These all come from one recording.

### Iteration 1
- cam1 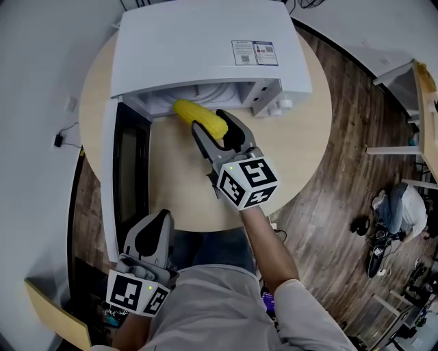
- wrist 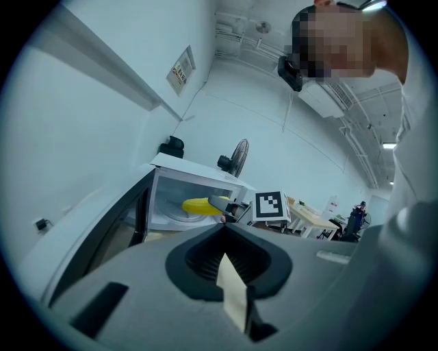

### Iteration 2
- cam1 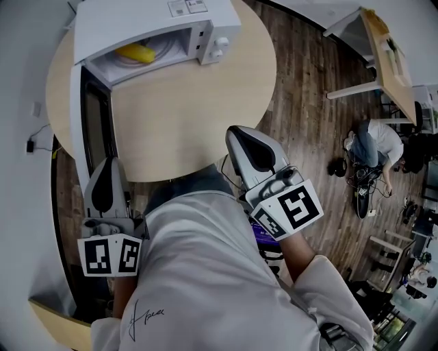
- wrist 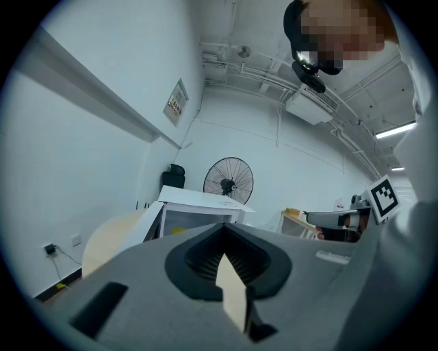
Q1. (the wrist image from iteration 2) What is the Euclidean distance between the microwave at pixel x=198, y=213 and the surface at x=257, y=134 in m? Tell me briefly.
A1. Roughly 1.96 metres in a straight line.

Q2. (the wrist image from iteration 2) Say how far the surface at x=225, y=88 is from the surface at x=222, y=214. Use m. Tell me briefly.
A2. approx 2.53 metres

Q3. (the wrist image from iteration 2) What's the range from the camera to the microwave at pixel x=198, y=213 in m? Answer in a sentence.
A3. Its depth is about 0.37 metres.

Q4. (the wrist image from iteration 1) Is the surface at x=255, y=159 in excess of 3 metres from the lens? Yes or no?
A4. no

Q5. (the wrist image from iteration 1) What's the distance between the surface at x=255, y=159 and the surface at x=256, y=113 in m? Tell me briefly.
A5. Looks like 0.85 metres.

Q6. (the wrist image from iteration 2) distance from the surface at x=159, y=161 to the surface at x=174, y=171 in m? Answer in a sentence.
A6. The distance is about 0.33 metres.

